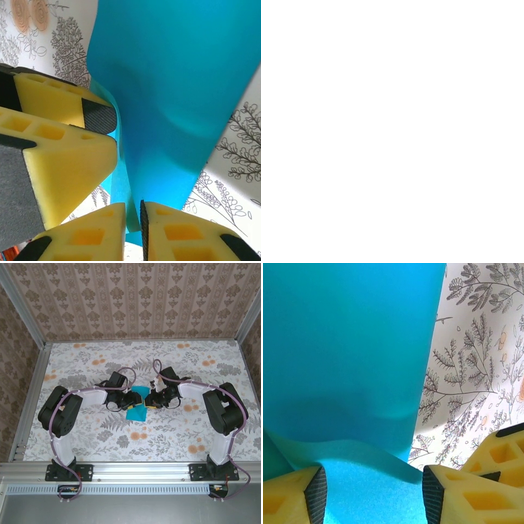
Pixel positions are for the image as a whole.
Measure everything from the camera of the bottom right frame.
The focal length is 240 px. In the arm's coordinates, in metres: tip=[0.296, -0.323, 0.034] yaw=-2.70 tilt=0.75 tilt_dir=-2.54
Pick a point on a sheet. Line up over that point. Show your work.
Sheet: pixel (337, 348)
Where the gripper would land: (351, 459)
Offset right in the picture ≈ -0.002 m
Offset up in the picture ≈ 0.047 m
Picture right, in the arm's axes = (cos(yaw), sin(yaw)) = (cos(-2.70), sin(-2.70)) = (-0.904, -0.427)
Picture up, in the arm's axes = (-sin(yaw), cos(yaw)) = (0.427, -0.904)
Move = offset right × picture right + offset up × picture up = -0.002 × (-0.904, -0.427) + 0.047 × (0.427, -0.904) = (0.022, -0.042) m
Goal = tip + move = (0.296, -0.323) + (0.022, -0.042) = (0.318, -0.365) m
Distance to move = √(0.022² + (-0.042)²) = 0.047 m
Lined up before the move (within 0.02 m)? 0.047 ≥ 0.02, so no
